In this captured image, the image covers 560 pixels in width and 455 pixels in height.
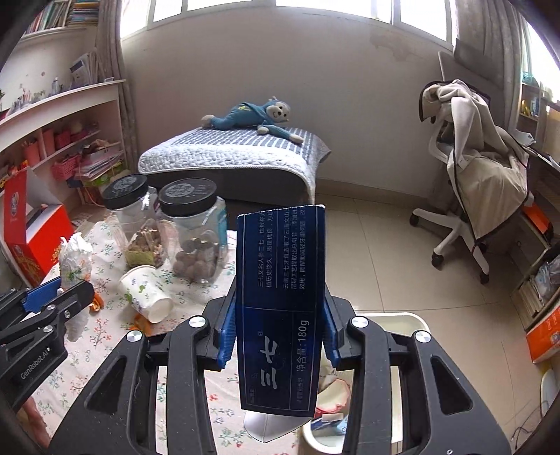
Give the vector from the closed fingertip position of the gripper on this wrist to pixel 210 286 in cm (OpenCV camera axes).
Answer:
(-12.1, 6.3, 21.9)

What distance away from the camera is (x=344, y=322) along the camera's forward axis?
0.258ft

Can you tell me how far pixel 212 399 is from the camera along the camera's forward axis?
20.1 centimetres

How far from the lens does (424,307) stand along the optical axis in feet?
2.01

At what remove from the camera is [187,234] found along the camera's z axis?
296 mm

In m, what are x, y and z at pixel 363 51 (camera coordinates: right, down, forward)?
(0.409, -0.876, 0.737)

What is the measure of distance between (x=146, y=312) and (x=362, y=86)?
1.19 m

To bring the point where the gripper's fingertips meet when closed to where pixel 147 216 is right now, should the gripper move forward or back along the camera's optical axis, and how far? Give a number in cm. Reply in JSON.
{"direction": "forward", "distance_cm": 19.3}

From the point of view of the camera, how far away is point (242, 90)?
36.91 inches

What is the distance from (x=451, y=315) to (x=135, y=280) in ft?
3.12

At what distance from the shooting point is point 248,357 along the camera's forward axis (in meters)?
0.09

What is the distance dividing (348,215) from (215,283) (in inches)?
33.75

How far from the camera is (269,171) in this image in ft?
1.74

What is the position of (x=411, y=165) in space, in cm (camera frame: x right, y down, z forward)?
(76.4, -37.2, 105.3)

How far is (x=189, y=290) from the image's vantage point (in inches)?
13.24

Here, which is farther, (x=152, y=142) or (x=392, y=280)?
(x=152, y=142)

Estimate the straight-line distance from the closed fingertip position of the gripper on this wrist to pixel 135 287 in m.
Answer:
0.27

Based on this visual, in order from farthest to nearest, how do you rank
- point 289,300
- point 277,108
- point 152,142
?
point 152,142, point 277,108, point 289,300

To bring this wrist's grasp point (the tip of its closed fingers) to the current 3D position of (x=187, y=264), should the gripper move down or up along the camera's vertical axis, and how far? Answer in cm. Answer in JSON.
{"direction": "down", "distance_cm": 2.4}

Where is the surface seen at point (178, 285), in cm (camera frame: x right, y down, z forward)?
(-18.0, 10.0, 34.3)

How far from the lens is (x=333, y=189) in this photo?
1208 millimetres

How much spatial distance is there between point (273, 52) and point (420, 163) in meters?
1.01

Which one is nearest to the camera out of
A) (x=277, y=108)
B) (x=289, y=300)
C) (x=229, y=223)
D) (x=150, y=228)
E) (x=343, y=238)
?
(x=289, y=300)

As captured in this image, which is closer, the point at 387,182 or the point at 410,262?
the point at 410,262

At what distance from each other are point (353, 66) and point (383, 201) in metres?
0.80

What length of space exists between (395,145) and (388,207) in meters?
0.37
